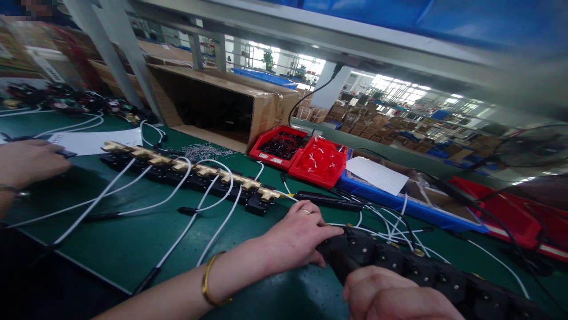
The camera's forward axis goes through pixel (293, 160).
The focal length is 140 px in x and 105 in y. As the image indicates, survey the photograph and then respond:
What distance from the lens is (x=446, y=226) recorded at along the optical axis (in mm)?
430

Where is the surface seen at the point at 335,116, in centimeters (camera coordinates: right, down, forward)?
(110.0, -152.9, 367.2)

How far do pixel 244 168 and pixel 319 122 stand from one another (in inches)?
98.74

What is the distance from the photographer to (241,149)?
544 millimetres

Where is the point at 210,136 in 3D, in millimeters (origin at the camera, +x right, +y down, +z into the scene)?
(-341, -127, 570)

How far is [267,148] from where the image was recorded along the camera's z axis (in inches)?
19.84

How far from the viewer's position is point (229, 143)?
0.564 metres

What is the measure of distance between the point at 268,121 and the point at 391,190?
50.2 cm

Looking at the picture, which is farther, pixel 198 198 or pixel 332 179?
pixel 332 179

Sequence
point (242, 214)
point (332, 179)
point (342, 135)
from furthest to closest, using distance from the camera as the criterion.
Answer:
point (342, 135) → point (332, 179) → point (242, 214)

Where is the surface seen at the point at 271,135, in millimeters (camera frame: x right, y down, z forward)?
(-84, -122, 524)

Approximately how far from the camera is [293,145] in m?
0.551

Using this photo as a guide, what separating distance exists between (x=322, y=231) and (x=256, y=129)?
0.415 metres

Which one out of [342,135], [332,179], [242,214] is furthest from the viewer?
[342,135]

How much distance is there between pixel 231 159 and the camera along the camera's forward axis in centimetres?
48.3

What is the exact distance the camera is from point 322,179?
440mm

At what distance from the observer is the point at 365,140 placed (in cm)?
113.0

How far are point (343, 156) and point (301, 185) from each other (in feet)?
0.665

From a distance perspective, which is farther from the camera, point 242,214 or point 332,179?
point 332,179

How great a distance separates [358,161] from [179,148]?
650 millimetres

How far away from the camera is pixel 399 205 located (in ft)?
1.406

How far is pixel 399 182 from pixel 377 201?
0.111 m
